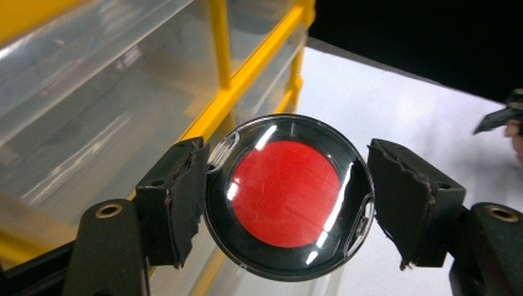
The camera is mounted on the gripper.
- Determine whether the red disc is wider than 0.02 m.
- Yes
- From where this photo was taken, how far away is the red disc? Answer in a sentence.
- It's roughly 0.088 m from the lens.
